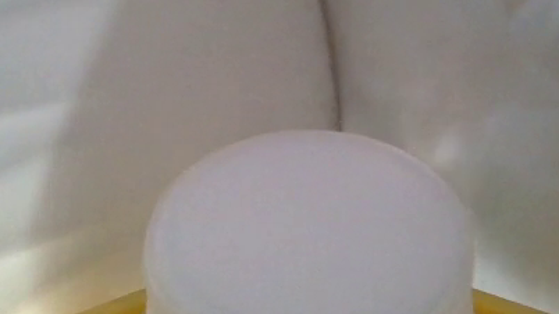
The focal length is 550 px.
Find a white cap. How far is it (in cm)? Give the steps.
Location: (309, 274)
Endpoints: (145, 282), (472, 282)
Apparent size = 472 − 145 = 327 px
Actual size ≈ 3.9 cm
Distance from the camera = focal length × actual size / apparent size = 550 × 3.9 / 327 = 6.6 cm
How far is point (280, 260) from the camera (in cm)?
6.5
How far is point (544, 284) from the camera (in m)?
0.093
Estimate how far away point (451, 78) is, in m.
0.095
